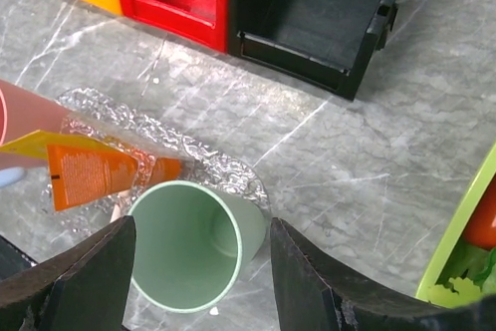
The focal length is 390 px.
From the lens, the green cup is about 0.37 meters away.
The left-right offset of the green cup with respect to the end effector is 0.01 meters left.
